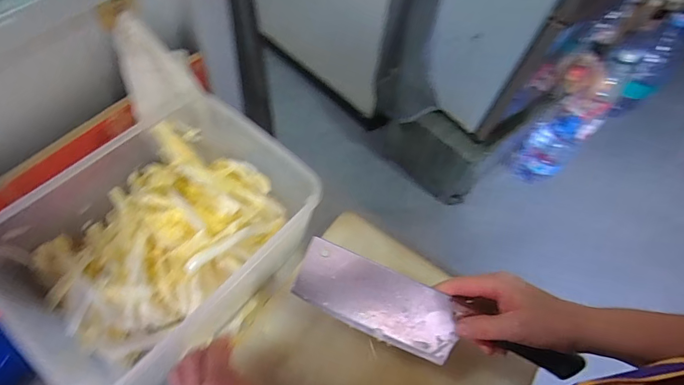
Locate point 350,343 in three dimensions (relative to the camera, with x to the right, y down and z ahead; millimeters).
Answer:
(8, 182, 476)

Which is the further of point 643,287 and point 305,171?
point 643,287

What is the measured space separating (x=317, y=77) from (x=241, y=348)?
1.65 m

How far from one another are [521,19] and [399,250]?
1179 millimetres

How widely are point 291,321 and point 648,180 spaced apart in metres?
1.98

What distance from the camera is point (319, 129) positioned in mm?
1744

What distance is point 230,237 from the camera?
1.581 ft

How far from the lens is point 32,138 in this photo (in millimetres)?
489

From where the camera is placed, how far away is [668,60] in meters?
1.70

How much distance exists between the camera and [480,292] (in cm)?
38.6

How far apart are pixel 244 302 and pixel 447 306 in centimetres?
25.8

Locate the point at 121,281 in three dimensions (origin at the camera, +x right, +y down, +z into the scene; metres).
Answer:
(-0.269, 0.108, 0.456)

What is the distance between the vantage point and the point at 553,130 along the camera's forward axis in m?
1.66

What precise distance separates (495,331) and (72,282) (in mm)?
475

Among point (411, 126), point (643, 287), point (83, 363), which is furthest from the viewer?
point (643, 287)

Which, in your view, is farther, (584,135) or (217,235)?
(584,135)

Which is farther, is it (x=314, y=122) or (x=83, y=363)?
(x=314, y=122)

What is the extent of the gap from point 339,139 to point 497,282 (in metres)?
1.41

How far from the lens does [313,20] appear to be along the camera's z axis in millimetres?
1635

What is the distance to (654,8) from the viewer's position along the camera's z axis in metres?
1.94

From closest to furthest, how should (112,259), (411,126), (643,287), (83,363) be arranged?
(83,363) → (112,259) → (411,126) → (643,287)

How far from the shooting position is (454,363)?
1.579 feet

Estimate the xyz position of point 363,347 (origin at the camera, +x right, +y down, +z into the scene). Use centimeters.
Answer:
(2.4, 18.6, 47.5)
